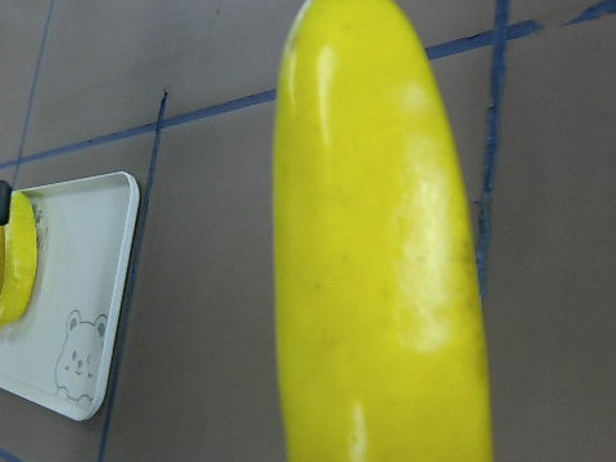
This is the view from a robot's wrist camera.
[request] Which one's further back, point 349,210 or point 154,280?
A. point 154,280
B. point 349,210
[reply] A. point 154,280
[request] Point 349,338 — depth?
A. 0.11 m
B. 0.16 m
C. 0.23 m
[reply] A. 0.11 m
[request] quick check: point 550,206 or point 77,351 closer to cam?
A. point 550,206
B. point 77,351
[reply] A. point 550,206
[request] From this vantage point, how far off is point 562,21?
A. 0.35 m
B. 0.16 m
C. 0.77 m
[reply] A. 0.35 m
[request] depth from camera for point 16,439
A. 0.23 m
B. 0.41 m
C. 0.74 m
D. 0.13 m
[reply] C. 0.74 m
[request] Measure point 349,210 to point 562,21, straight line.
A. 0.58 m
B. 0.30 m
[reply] B. 0.30 m
